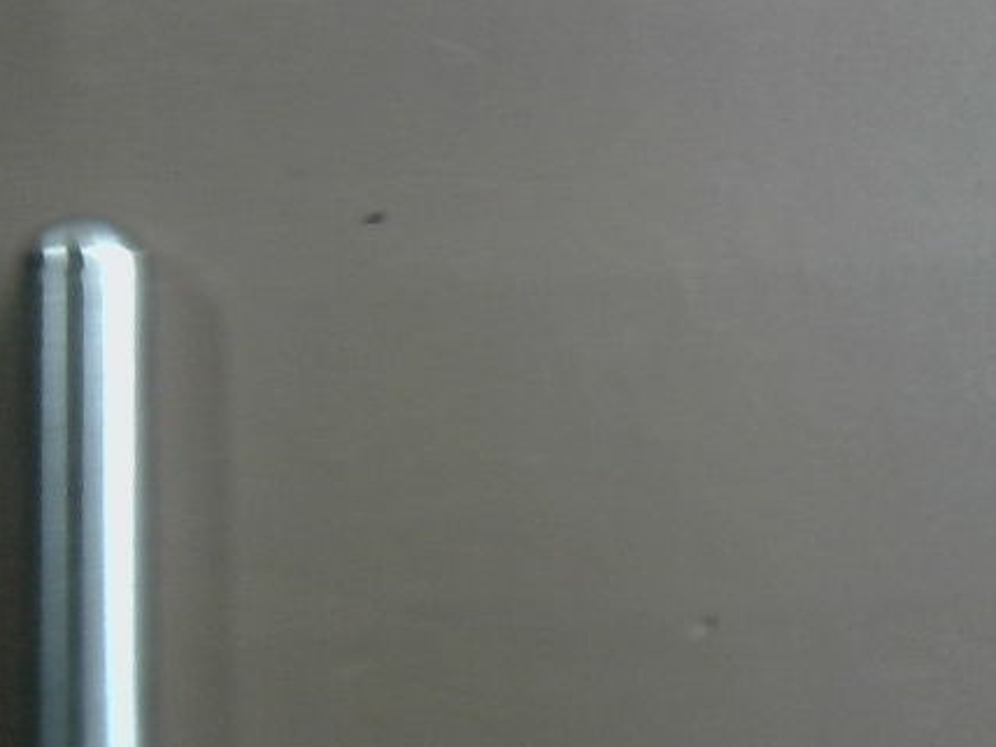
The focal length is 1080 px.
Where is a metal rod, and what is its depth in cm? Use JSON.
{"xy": [87, 266], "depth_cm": 21.1}
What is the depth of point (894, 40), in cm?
24.1
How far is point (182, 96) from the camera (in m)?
0.228
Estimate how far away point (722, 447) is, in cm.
24.0
